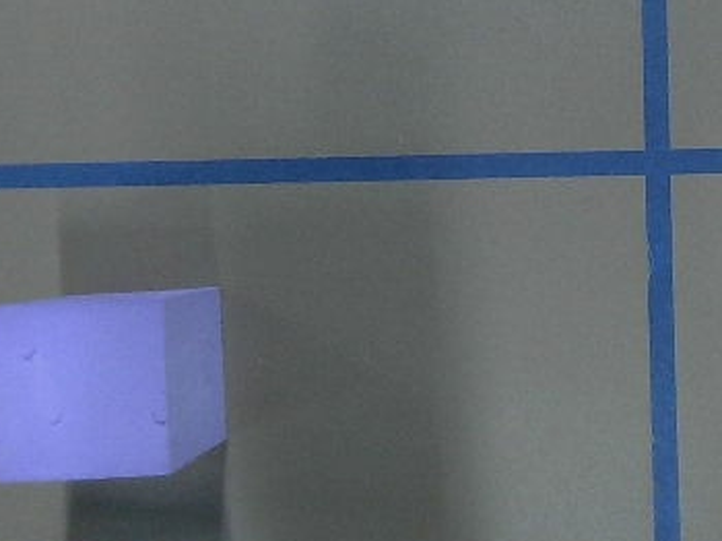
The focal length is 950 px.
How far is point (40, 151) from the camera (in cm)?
39.0
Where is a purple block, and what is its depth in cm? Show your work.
Pixel: (108, 383)
Edge pixels: (102, 293), (111, 476)
Apparent size = √((111 - 102)² + (476 - 293)²) = 183 px
Real size ≈ 6.2 cm
Depth = focal length × real size / apparent size = 950 × 6.2 / 183 = 32.2 cm
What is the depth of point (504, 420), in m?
0.376
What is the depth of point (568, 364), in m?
0.376
